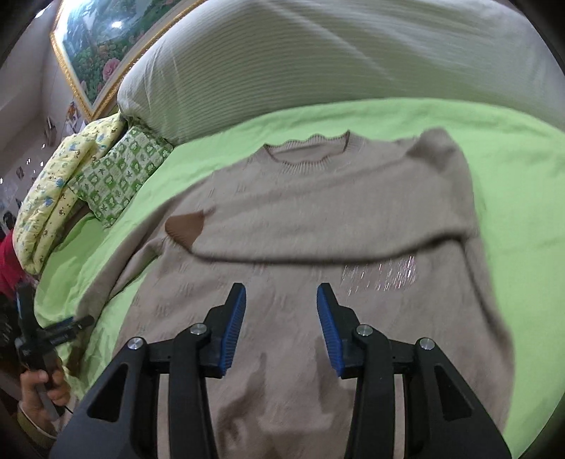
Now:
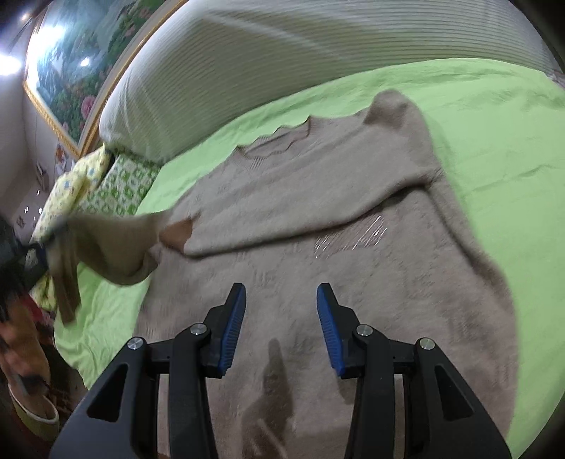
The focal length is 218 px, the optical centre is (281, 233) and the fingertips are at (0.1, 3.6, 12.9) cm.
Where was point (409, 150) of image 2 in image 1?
[450, 199]
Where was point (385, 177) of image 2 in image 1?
[423, 220]
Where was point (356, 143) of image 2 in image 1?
[396, 175]
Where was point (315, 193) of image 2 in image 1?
[348, 219]
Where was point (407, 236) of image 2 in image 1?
[437, 288]
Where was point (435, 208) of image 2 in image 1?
[466, 264]
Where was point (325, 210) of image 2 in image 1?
[358, 242]
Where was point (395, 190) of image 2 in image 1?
[433, 238]
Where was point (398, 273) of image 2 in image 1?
[424, 323]
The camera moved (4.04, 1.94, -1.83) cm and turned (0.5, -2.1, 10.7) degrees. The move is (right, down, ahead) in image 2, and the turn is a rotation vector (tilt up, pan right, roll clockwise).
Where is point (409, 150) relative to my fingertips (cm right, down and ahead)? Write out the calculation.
Match in image 1: (450, 199)
Lens distortion: too large to triangulate
Depth by eye ≈ 19.5 cm
Right of the camera ≈ 14.0 cm
Down from the camera ≈ -9.1 cm
Offset = (right, down, depth) - fingertips = (14.0, -9.1, 19.5) - (0.1, 3.6, 12.9) = (13.9, -12.7, 6.6) cm
Between the fingers? no
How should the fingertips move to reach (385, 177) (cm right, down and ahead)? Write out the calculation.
Match in image 1: (423, 220)
Lens distortion: too large to triangulate
Depth by eye ≈ 20.9 cm
Right of the camera ≈ 11.1 cm
Down from the camera ≈ -6.1 cm
Offset = (right, down, depth) - fingertips = (11.1, -6.1, 20.9) - (0.1, 3.6, 12.9) = (11.0, -9.7, 8.0) cm
Between the fingers? no
